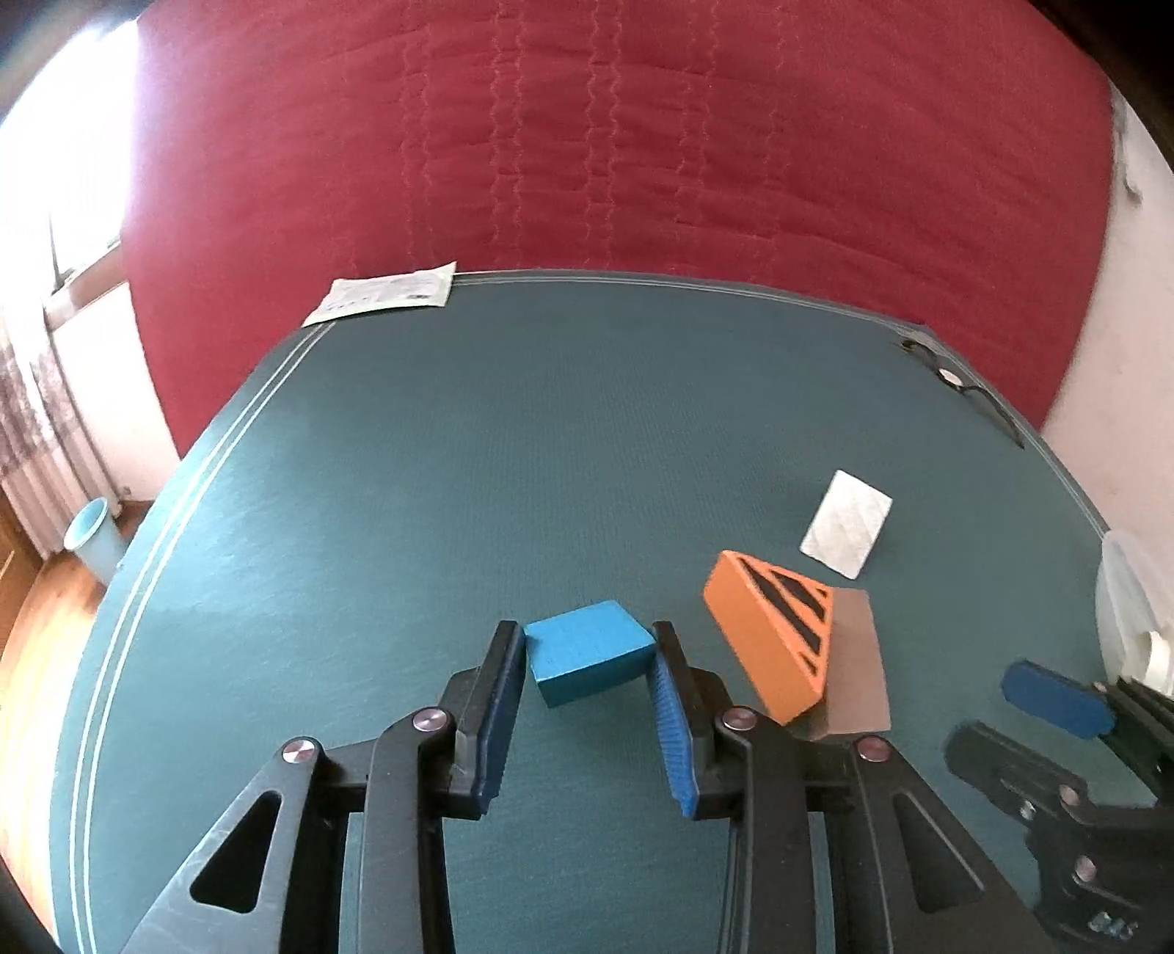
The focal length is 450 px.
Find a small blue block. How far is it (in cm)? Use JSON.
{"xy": [591, 654], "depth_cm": 10.6}
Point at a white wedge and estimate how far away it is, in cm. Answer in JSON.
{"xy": [846, 523], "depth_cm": 17.4}
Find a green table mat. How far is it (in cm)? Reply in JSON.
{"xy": [514, 478], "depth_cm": 20.6}
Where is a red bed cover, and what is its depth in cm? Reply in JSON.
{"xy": [624, 147], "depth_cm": 35.5}
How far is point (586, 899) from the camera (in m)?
0.091
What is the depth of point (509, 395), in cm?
25.4
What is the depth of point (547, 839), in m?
0.104
